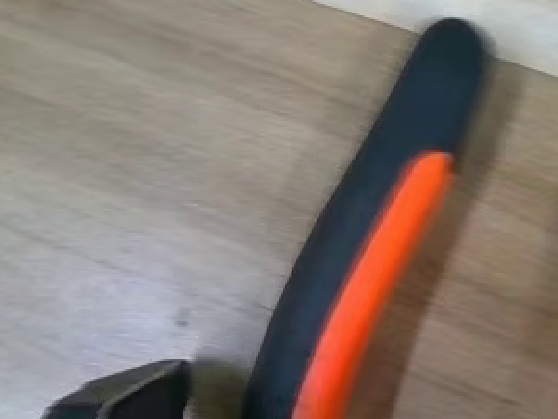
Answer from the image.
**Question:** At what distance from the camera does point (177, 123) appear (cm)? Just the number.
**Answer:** 11.8

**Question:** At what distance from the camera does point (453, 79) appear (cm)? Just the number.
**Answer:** 10.6

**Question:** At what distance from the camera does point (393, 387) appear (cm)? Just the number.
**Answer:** 10.3

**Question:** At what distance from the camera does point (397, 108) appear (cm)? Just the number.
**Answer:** 10.5

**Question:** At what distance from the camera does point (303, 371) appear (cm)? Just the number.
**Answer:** 9.3

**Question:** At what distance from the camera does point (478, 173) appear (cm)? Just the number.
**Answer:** 11.1

